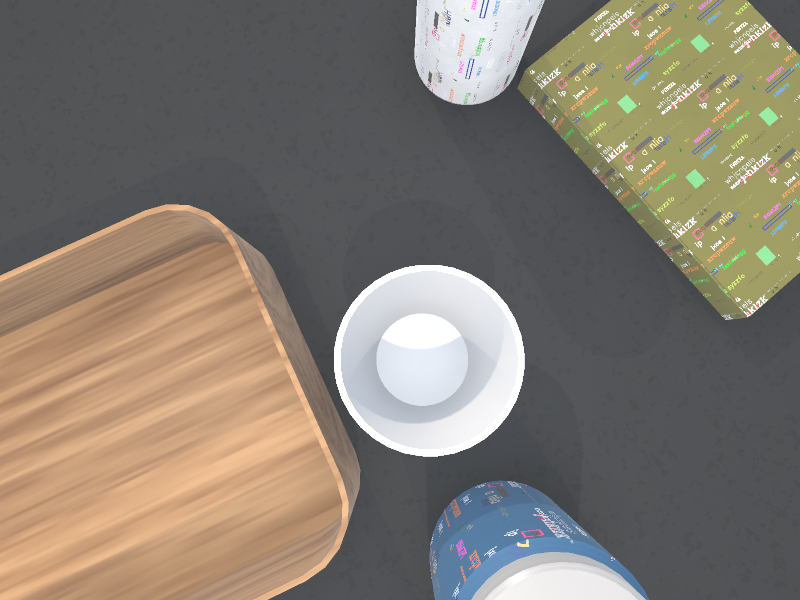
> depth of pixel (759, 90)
33.8 cm, roughly.
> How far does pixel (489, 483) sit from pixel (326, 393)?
Around 10.8 cm, point to point.
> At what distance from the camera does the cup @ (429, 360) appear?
The camera is 34.0 cm from the cup @ (429, 360).
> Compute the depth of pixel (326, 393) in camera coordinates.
Somewhere near 33.2 cm.
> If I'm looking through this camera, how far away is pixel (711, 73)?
33.9 cm or so.
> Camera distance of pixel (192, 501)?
Roughly 33.2 cm from the viewpoint.
